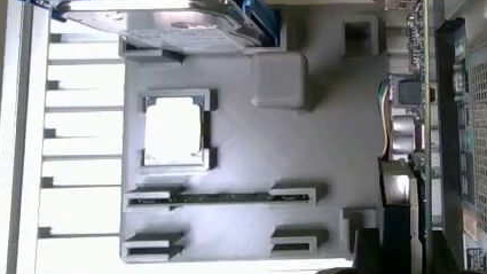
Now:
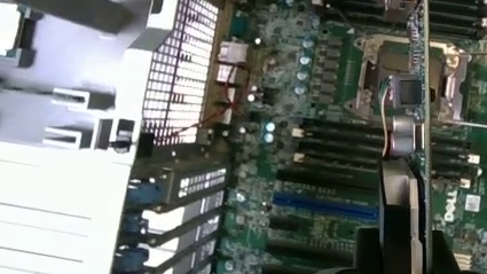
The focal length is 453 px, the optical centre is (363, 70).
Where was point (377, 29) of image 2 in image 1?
out of view
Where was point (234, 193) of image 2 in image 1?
out of view
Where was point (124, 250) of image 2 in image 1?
out of view
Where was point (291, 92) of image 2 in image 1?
out of view
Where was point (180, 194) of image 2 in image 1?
out of view
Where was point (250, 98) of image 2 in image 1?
out of view
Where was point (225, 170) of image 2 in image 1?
out of view
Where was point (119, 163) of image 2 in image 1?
out of view
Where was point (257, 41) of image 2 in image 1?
out of view
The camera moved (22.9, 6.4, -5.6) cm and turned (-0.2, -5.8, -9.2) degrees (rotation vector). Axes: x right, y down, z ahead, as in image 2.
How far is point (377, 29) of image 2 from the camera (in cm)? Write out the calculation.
In image 1: out of view, so can't triangulate
Depth ~ 40.1 cm
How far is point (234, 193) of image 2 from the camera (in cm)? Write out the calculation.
In image 1: out of view, so can't triangulate
Depth ~ 39.6 cm
